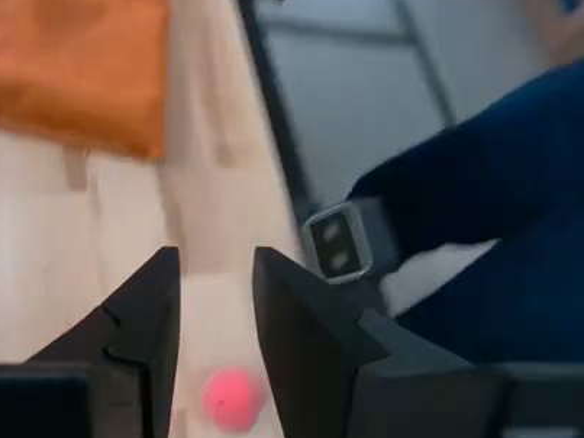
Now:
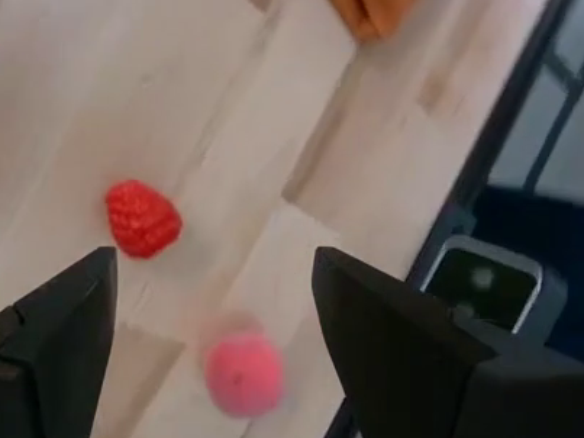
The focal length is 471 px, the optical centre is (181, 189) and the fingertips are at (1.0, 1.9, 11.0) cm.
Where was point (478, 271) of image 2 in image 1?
[328, 228]
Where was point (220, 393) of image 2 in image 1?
[219, 418]
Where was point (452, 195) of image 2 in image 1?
[292, 197]
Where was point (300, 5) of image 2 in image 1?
[105, 171]
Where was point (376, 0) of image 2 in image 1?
[144, 141]
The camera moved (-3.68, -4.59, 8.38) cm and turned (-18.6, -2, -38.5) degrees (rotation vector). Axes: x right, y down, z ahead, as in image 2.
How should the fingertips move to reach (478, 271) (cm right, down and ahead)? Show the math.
Same point in image 1: (328, 228)
Lens distortion: small
Corrected for the turn = (328, 228) rotated by (18.6, 2, 38.5) degrees = (337, 174)
Parallax in x = 337 − 478 = -141 px
Pixels from centre = 337 − 181 = 156 px
Depth = (focal length × move right − pixels from centre × move ahead) / parallax = (471 × (-3.68) − 156 × 8.38) / (-141) = (-1733.28 − 1307.28) / (-141) = -3040.56 / (-141) = 21.6 cm
Right of the camera ≈ 13.8 cm
Down from the camera ≈ 3.8 cm
From the fingertips = (right, down, depth) − fingertips = (13.8, 3.8, 21.6) − (1.0, 1.9, 11.0) = (12.8, 1.9, 10.6) cm
Is that point where the fingertips would close? no
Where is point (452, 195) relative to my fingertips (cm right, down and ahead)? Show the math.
Same point in image 1: (292, 197)
Lens distortion: small
Corrected for the turn = (292, 197) rotated by (18.6, 2, 38.5) degrees = (331, 128)
Parallax in x = 331 − 452 = -121 px
Pixels from centre = 331 − 181 = 150 px
Depth = (focal length × move right − pixels from centre × move ahead) / parallax = (471 × (-3.68) − 150 × 8.38) / (-121) = (-1733.28 − 1257) / (-121) = -2990.28 / (-121) = 24.7 cm
Right of the camera ≈ 14.4 cm
Down from the camera ≈ 0.3 cm
From the fingertips = (right, down, depth) − fingertips = (14.4, 0.3, 24.7) − (1.0, 1.9, 11.0) = (13.4, -1.6, 13.7) cm
Is that point where the fingertips would close? no
